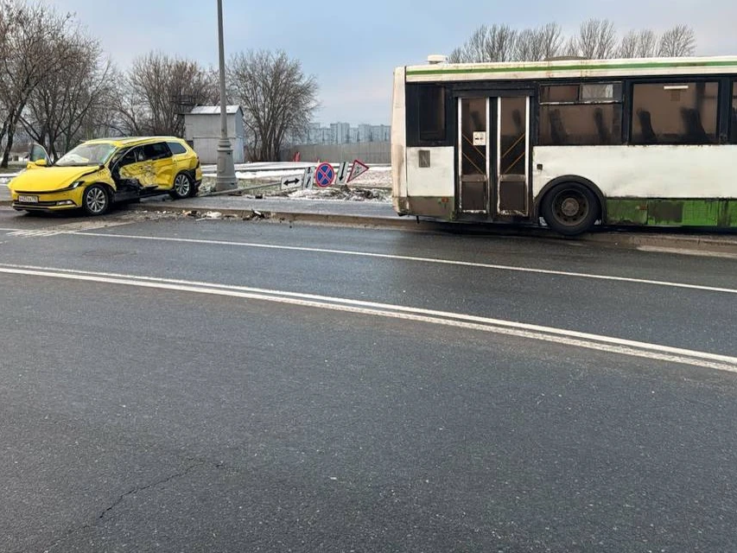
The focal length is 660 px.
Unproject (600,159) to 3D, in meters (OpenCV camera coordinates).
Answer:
(3.93, -1.98, 11.12)

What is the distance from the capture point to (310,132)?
79.4 m

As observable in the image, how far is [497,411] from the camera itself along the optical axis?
163 inches

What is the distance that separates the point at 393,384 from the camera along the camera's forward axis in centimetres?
459

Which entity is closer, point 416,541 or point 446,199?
point 416,541

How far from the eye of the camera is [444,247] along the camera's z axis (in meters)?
10.7

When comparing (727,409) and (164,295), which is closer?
(727,409)

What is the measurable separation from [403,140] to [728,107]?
534cm

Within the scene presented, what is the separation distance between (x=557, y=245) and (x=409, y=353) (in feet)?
21.2

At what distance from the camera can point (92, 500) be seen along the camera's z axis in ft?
10.4

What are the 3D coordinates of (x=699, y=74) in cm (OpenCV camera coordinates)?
(530, -323, 1052)

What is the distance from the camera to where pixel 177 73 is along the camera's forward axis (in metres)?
67.7

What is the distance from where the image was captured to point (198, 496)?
10.5 feet

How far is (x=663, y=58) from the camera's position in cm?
1079

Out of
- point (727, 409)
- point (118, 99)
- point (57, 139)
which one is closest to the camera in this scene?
point (727, 409)

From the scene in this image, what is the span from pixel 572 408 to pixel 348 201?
13119 millimetres

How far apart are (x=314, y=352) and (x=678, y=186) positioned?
8.16 meters

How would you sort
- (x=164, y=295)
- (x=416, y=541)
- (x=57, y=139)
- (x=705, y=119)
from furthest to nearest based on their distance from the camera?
(x=57, y=139), (x=705, y=119), (x=164, y=295), (x=416, y=541)

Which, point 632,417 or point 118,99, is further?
point 118,99

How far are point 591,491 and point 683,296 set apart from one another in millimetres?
4746

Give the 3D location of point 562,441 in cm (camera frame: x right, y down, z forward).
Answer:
(110, 93, 374)

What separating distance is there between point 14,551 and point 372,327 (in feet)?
11.8

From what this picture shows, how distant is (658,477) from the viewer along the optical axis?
3361 millimetres
